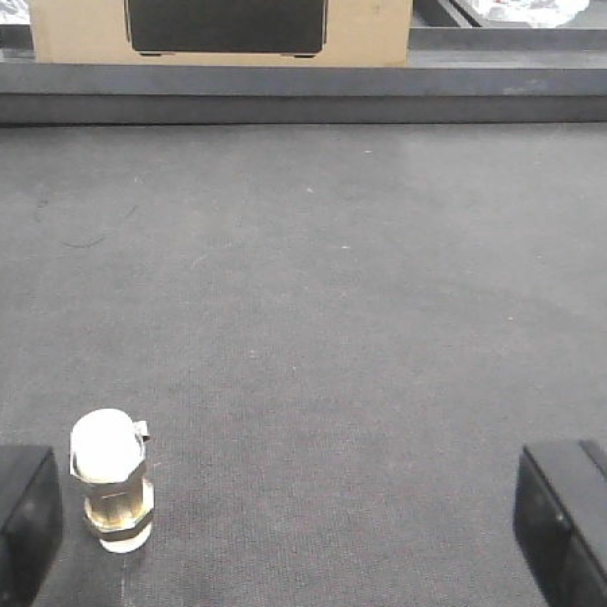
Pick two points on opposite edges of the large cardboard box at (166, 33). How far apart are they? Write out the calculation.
True span: about 46.6 cm
Edges: (33, 33), (408, 33)
Apparent span = 408 - 33 = 375 px
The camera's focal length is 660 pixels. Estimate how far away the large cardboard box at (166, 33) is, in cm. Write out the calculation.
Depth = focal length * true span / apparent span = 660 * 46.6 / 375 = 82.0 cm
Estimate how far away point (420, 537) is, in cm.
42.3
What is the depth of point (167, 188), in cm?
75.6
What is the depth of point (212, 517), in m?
0.427
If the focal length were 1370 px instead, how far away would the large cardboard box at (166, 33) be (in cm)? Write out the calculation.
Depth = focal length * true span / apparent span = 1370 * 46.6 / 375 = 170.2 cm
